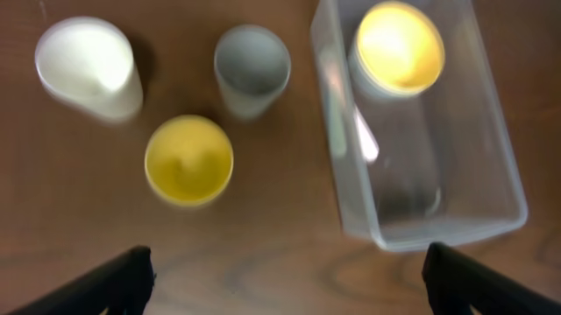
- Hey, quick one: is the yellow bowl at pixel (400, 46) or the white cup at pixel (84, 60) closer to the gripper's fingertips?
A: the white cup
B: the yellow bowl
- A
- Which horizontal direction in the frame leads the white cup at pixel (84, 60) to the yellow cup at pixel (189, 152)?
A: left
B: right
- B
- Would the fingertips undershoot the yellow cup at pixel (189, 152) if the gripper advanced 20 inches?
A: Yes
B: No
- B
